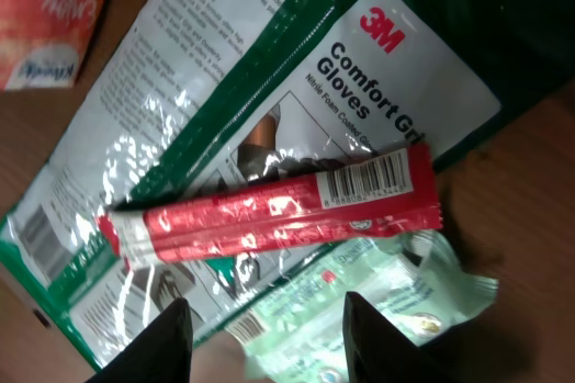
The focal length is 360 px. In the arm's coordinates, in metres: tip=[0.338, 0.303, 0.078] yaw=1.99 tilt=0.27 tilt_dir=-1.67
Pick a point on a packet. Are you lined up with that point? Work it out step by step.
Packet: at (8, 43)
Spot straight below the gripper: (291, 243)
Gap right in the image: about -0.108 m
Gap up in the image: about 0.077 m
Image right, in the arm's axes = (cos(yaw), sin(yaw)) = (cos(1.99), sin(1.99)) = (-0.407, 0.913)
Image up, in the arm's axes = (-sin(yaw), cos(yaw)) = (-0.913, -0.407)
Move = gap right * image right + gap up * image up = -0.108 * (-0.407, 0.913) + 0.077 * (-0.913, -0.407) = (-0.026, -0.130) m
New position = tip + move = (0.338, 0.303) + (-0.026, -0.130) = (0.312, 0.173) m
Length of the move = sqrt((-0.026)^2 + (-0.130)^2) = 0.133 m
Lined up (within 0.02 m)? 0.133 >= 0.02, so no
